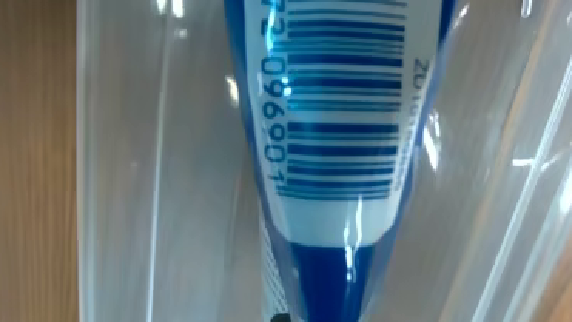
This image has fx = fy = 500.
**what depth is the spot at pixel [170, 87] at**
Around 25.9 centimetres.

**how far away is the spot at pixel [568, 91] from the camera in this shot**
Around 18.5 centimetres.

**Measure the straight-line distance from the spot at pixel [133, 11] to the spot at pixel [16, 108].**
Around 11.0 centimetres.

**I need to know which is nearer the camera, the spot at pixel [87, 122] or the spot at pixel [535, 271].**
The spot at pixel [535, 271].

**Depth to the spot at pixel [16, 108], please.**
Around 30.9 centimetres.

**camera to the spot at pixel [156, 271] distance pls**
Around 30.2 centimetres.

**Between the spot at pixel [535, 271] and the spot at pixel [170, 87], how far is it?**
Around 19.4 centimetres.

